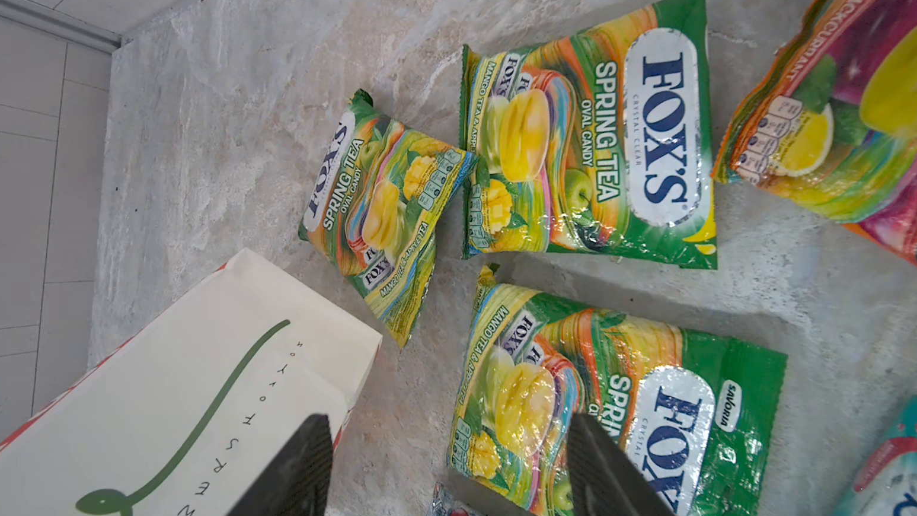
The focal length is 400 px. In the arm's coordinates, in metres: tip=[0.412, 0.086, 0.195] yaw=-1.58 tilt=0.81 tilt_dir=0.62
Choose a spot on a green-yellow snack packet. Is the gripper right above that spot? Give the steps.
Green-yellow snack packet: pixel (389, 178)
Spot straight below the gripper: (581, 345)
Offset right in the picture ≈ -0.128 m
Offset up in the picture ≈ 0.102 m
Picture right, in the arm's axes = (cos(yaw), sin(yaw)) = (cos(-1.58), sin(-1.58)) = (-0.009, -1.000)
Picture up, in the arm's axes = (-sin(yaw), cos(yaw)) = (1.000, -0.009)
Move = offset right × picture right + offset up × picture up = -0.128 × (-0.009, -1.000) + 0.102 × (1.000, -0.009) = (0.103, 0.127) m
New position = tip + move = (0.412, 0.086) + (0.103, 0.127) = (0.515, 0.213) m
Distance to move = √(0.103² + 0.127²) = 0.164 m
Lined up (within 0.02 m)? 0.164 ≥ 0.02, so no
